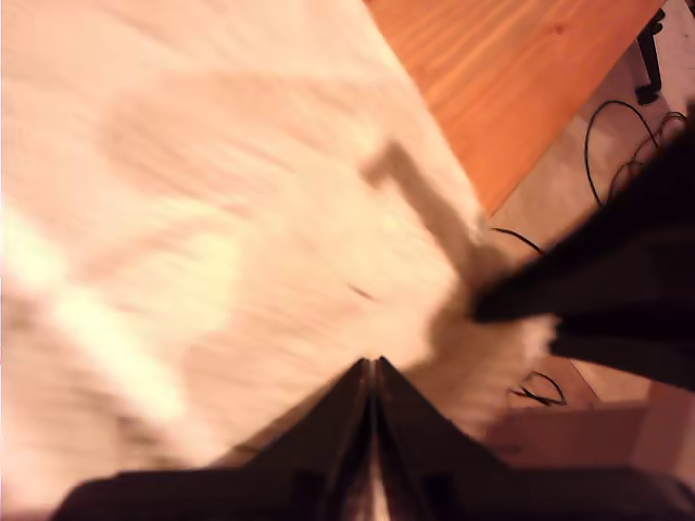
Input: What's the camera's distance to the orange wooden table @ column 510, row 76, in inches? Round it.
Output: 8 inches, roughly.
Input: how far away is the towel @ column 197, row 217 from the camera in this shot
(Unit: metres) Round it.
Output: Roughly 0.12 metres.
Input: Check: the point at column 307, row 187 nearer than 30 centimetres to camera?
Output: Yes
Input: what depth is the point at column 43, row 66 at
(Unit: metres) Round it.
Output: 0.11 metres.
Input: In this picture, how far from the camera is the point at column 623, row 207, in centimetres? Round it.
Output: 14 centimetres, roughly.
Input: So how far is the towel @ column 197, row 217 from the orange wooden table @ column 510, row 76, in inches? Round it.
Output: Estimated: 6 inches.
